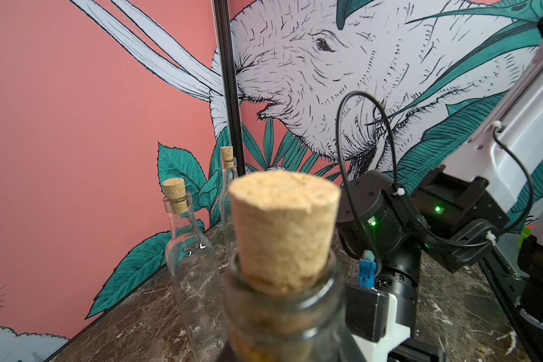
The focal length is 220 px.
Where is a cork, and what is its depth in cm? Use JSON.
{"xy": [174, 184], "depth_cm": 24.5}
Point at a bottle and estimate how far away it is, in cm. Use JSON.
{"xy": [192, 261], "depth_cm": 26.4}
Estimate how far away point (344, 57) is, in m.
0.62
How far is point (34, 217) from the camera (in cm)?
35.9
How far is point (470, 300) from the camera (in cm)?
42.6
